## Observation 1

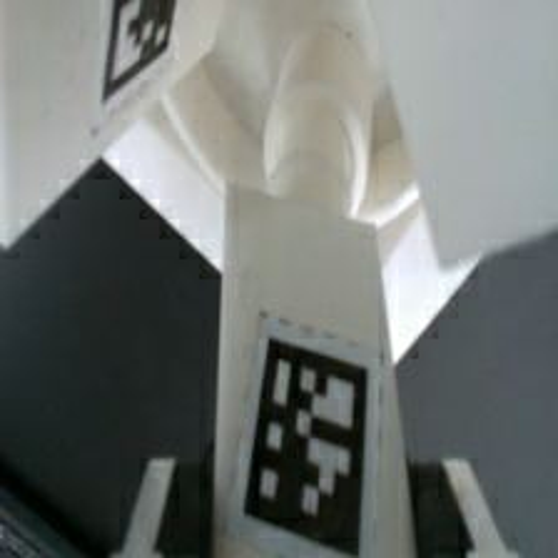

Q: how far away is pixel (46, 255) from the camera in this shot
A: about 23.0 cm
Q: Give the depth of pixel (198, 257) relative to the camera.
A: about 19.7 cm
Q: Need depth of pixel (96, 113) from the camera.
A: about 7.8 cm
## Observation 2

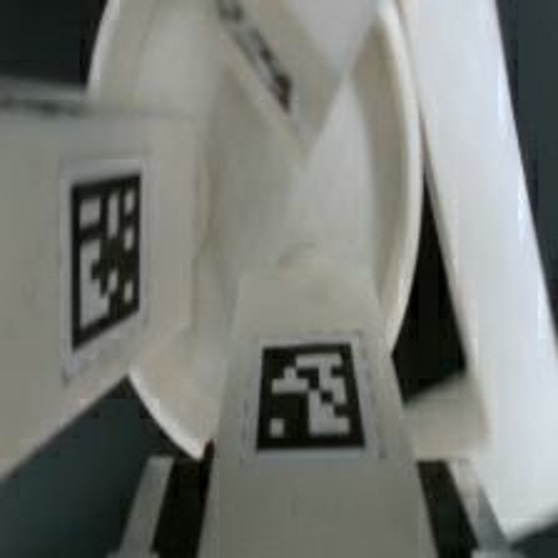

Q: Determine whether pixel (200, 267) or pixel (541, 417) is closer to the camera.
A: pixel (541, 417)
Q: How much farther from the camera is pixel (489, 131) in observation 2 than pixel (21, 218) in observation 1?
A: 3.3 cm
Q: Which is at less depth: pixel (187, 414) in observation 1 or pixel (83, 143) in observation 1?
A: pixel (83, 143) in observation 1
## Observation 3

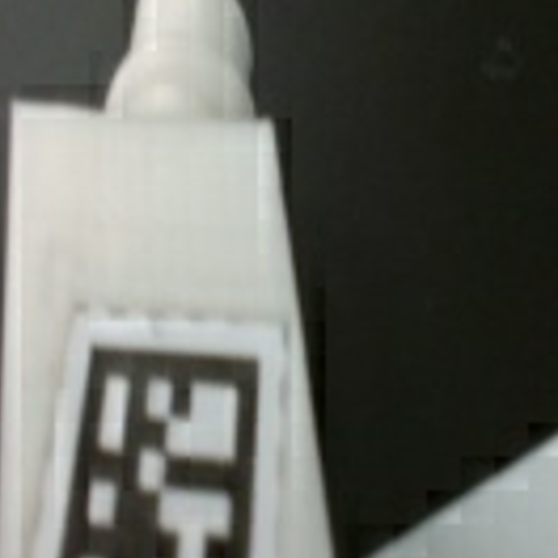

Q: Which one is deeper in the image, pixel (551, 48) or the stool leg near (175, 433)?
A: pixel (551, 48)
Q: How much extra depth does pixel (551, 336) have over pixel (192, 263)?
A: about 4.5 cm
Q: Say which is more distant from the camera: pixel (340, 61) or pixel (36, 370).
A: pixel (340, 61)
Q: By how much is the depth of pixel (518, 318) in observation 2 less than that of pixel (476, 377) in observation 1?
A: 6.9 cm
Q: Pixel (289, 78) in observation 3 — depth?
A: about 14.2 cm
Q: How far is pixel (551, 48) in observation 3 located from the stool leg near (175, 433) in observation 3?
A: about 10.9 cm
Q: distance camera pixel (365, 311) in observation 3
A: about 12.2 cm
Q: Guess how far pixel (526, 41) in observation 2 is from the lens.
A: about 12.2 cm
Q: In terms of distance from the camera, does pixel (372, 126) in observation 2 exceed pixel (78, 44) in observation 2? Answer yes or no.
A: no
